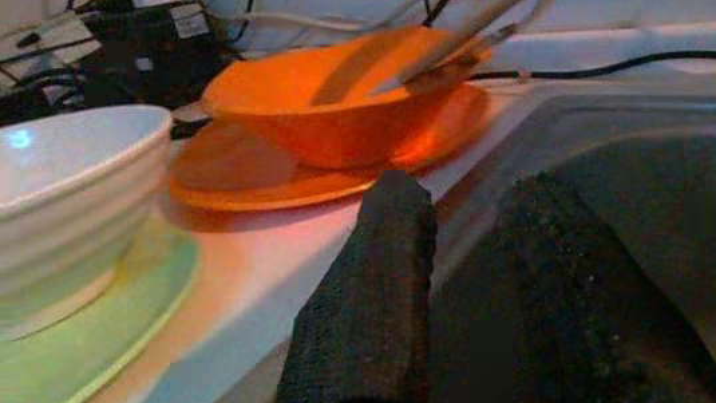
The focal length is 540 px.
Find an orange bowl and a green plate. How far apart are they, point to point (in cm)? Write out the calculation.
Orange bowl: pixel (327, 133), depth ~ 29.3 cm
Green plate: pixel (56, 367), depth ~ 20.0 cm
Offset in the image plane ~ 12.6 cm
Depth offset = 29.3 - 20.0 = 9.3 cm
Distance = sqrt(offset in the image plane**2 + depth offset**2) = sqrt(12.6**2 + 9.3**2) = 15.7 cm
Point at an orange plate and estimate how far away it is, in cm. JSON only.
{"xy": [229, 169], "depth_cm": 36.5}
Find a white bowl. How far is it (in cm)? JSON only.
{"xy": [83, 153], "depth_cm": 28.2}
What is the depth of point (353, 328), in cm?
6.2
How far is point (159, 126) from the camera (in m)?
0.232
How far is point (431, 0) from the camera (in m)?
0.463
